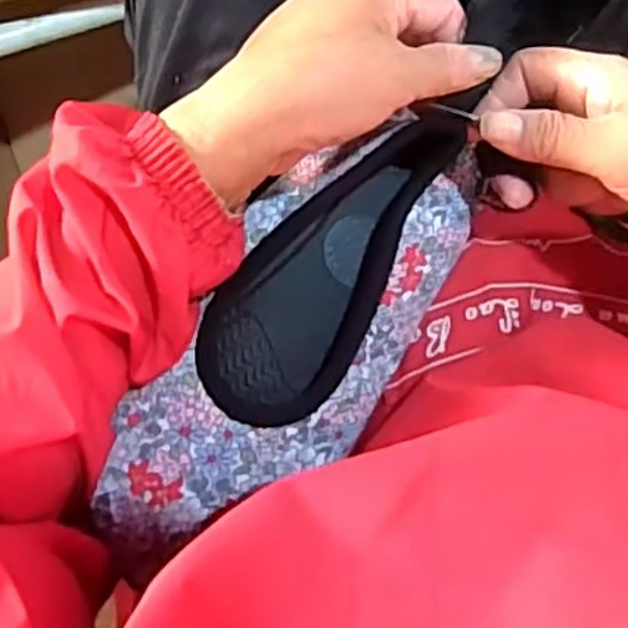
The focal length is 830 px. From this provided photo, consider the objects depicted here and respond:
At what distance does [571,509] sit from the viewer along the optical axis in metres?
0.325

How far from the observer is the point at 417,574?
314 mm

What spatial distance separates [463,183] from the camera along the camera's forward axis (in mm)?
401

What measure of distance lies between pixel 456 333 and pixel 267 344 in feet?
0.290

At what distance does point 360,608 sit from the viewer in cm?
30.1

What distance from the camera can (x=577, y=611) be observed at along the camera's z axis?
28.4 centimetres

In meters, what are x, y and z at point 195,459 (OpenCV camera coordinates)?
(-0.051, 0.058, 0.371)

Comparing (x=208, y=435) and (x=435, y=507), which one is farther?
(x=208, y=435)

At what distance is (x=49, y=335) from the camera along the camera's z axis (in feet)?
1.020

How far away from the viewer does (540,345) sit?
37.6 cm

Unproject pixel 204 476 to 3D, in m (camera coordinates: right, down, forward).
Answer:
(-0.047, 0.065, 0.373)

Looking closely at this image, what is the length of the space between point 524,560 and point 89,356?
170 mm

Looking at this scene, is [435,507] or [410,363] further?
[410,363]

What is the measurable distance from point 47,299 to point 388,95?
0.154m

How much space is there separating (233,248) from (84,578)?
5.71 inches

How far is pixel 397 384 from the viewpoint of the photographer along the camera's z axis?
1.327 ft

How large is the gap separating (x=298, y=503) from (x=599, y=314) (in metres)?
0.197

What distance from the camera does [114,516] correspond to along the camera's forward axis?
14.79 inches

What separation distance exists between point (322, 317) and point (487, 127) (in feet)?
0.385

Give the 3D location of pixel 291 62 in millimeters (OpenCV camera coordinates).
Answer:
(-9, -98, 310)
